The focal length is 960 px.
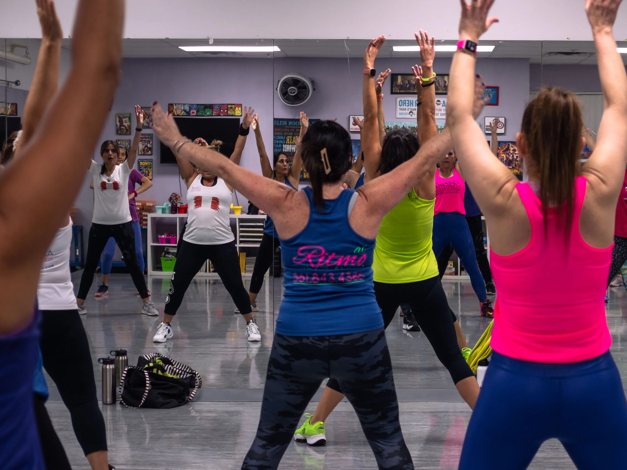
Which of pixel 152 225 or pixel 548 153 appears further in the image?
pixel 152 225

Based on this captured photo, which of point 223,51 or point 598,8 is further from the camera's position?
point 223,51

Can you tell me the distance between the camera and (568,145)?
259 centimetres

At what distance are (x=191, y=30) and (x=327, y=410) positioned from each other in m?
3.27

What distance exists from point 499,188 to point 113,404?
4.24 meters

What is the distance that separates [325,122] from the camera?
3.84 metres

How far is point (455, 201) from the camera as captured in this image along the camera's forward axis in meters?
7.36

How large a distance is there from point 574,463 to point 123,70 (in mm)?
4719

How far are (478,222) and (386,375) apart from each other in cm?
547

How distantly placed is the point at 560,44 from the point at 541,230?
4736 millimetres

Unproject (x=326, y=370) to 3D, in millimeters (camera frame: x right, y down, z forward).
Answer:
(53, 508, 3585)

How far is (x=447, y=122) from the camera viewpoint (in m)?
2.62

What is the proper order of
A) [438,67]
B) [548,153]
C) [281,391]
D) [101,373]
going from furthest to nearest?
1. [438,67]
2. [101,373]
3. [281,391]
4. [548,153]

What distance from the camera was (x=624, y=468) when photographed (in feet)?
8.30

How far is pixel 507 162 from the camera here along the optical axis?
23.2 ft

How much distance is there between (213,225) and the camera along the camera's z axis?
7.69 meters

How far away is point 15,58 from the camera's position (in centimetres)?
710

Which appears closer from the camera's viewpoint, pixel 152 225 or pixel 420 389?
pixel 420 389

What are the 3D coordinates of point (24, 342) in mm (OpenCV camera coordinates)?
(-388, 145, 1344)

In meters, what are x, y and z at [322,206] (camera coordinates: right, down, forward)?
(0.04, -0.11, 3.63)

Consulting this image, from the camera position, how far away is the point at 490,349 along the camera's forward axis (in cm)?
394

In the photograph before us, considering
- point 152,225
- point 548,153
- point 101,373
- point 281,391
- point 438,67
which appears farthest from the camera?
point 152,225

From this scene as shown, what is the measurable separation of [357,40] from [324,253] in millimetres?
3763
